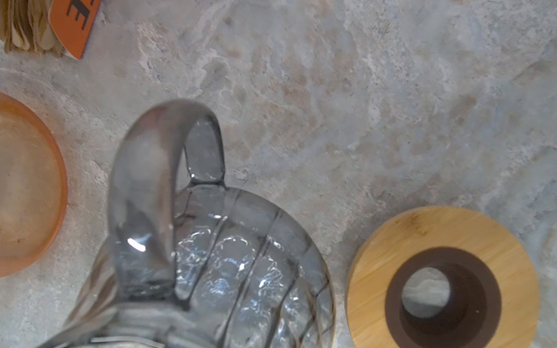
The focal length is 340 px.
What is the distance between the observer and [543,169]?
195mm

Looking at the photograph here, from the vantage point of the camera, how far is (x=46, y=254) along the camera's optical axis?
0.215 metres

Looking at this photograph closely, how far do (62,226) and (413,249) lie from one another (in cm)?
21.3

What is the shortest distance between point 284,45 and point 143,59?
0.086m

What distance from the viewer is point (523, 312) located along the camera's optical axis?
0.168 meters

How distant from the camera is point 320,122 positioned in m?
0.206

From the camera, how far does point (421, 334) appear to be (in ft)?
0.588

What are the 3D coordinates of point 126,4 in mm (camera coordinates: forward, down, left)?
(217, -94, 91)

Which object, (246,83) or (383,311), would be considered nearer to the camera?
(383,311)

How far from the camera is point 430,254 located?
17.3 cm

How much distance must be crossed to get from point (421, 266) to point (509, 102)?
0.348 ft

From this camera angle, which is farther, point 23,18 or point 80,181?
point 80,181

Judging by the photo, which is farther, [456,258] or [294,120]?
[294,120]

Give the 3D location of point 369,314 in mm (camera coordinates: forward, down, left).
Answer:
(173, 72, -49)

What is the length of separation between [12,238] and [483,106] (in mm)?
300

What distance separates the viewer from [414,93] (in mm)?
203

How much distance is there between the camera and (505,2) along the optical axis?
201mm

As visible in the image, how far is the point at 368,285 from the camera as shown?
0.174 meters

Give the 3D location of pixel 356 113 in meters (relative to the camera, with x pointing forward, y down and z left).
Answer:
(0.205, -0.033, -0.046)

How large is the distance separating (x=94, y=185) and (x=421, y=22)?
0.217 meters

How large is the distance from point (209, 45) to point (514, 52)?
0.583 ft
